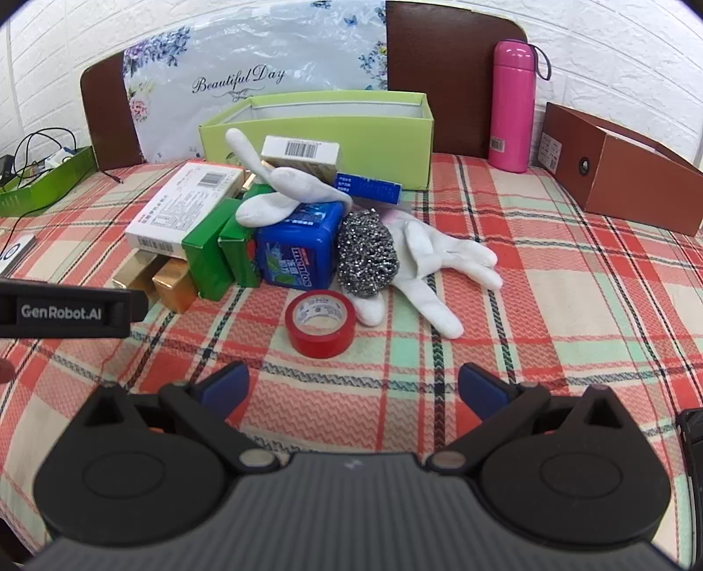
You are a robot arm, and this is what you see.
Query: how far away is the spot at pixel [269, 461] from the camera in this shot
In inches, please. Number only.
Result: 2.2
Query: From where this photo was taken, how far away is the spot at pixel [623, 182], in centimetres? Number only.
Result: 29.5
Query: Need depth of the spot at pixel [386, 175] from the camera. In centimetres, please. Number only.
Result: 35.9
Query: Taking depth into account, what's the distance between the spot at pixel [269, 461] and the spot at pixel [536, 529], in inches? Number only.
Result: 2.0
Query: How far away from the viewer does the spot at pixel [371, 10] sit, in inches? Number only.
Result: 13.6
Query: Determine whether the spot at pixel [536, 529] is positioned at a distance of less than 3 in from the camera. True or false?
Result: true
